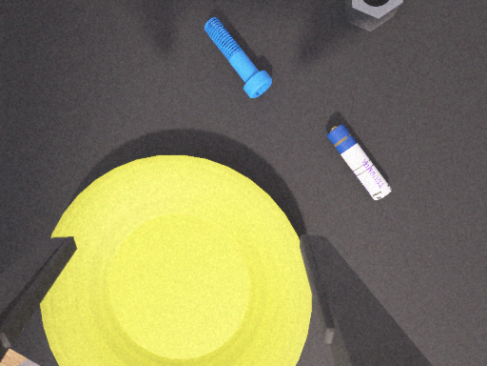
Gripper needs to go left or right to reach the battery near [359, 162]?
right

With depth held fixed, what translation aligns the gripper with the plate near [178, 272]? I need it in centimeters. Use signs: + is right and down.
-2.0, 7.1

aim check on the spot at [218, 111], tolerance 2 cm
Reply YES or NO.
YES.

